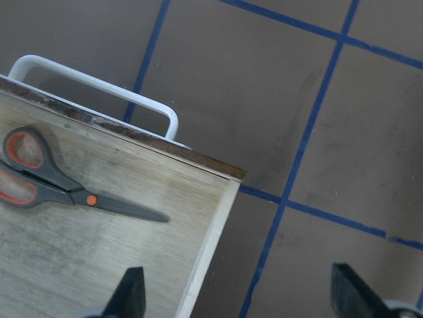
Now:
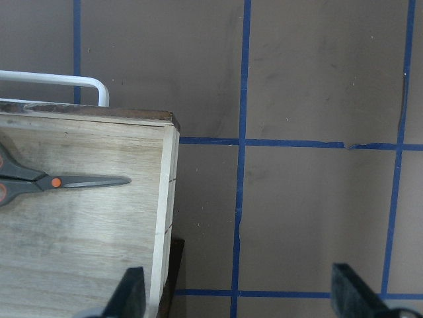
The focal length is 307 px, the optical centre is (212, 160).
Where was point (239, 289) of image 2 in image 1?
out of view
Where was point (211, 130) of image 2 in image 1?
[256, 180]
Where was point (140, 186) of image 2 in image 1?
[177, 229]
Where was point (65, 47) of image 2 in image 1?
[133, 54]
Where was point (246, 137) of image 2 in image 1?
[289, 198]
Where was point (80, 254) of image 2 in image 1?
[92, 284]
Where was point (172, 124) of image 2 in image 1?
[239, 182]
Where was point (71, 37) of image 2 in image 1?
[143, 46]
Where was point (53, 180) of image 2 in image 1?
[90, 197]
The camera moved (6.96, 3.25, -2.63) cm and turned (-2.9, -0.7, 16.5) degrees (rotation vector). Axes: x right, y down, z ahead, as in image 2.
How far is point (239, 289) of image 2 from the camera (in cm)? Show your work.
In image 1: out of view, so can't triangulate
Depth by eye: about 48.3 cm
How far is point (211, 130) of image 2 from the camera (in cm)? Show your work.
In image 1: (256, 180)
Lens distortion: small
Without the rotation = (256, 180) rotated by (2.9, 0.7, -16.5) degrees = (261, 151)
Parallax in x = 261 - 211 = 50 px
Pixels from centre = 261 - 212 = 49 px
Depth = (focal length * move right - pixels from centre * move ahead) / parallax = (307 * 6.96 - 49 * (-2.63)) / 50 = (2136.72 - (-128.87)) / 50 = 2265.59 / 50 = 45.3 cm
